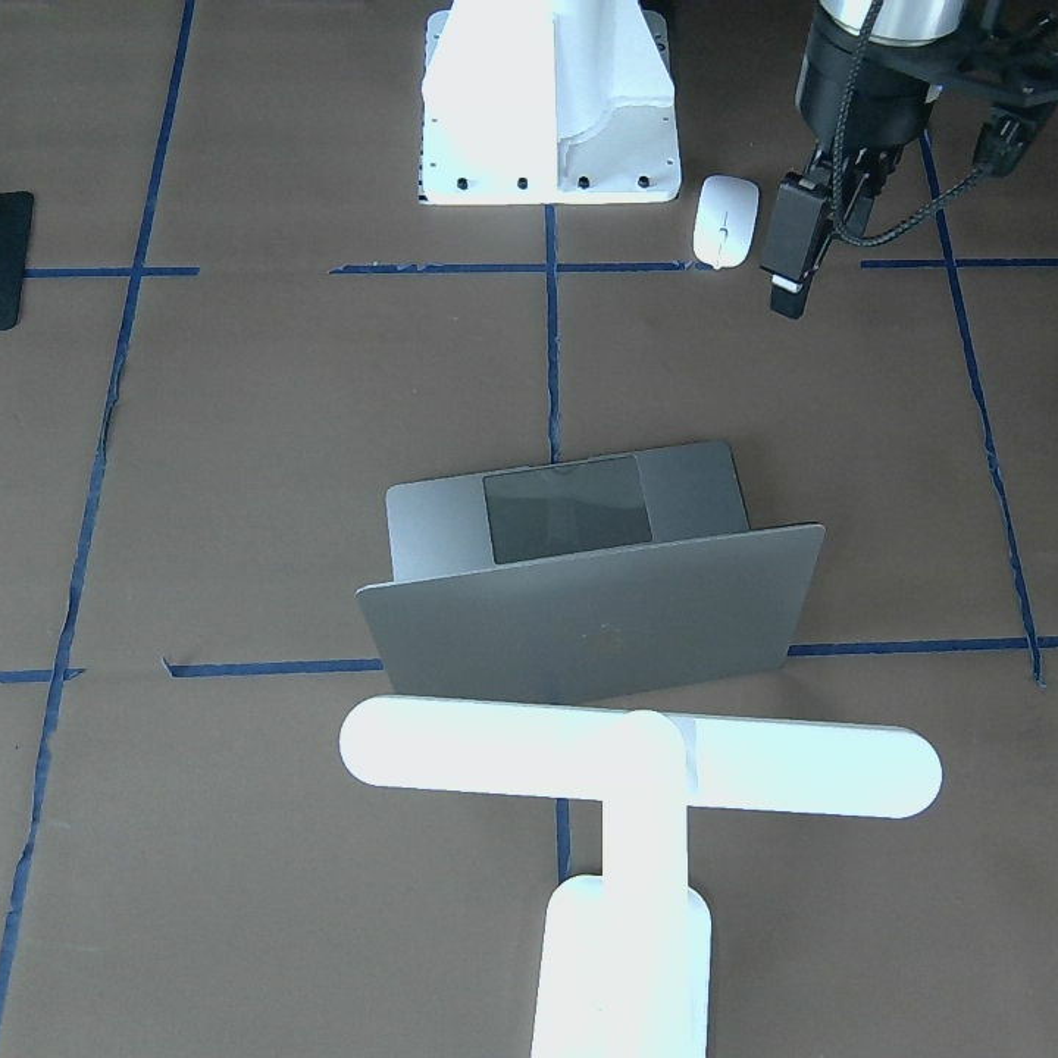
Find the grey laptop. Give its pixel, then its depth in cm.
(625, 576), 66.4 cm
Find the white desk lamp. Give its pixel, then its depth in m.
(625, 958), 0.422 m
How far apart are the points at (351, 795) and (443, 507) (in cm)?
25.0
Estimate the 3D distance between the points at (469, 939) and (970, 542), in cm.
53.0
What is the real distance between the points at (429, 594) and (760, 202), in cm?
60.5
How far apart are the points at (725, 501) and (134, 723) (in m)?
0.514
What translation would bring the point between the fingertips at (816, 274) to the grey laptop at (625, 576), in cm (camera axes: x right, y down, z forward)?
-12.4, 19.6, 0.6
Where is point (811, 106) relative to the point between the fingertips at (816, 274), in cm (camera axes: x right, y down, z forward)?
-2.3, -6.1, -11.1
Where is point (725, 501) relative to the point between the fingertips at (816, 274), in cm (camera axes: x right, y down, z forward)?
-3.7, 14.0, 23.0
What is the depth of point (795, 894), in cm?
76.6
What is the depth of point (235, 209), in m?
1.010
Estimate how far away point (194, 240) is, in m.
0.992
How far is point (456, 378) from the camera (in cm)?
94.2
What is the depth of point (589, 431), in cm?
92.2
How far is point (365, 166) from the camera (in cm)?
103.4
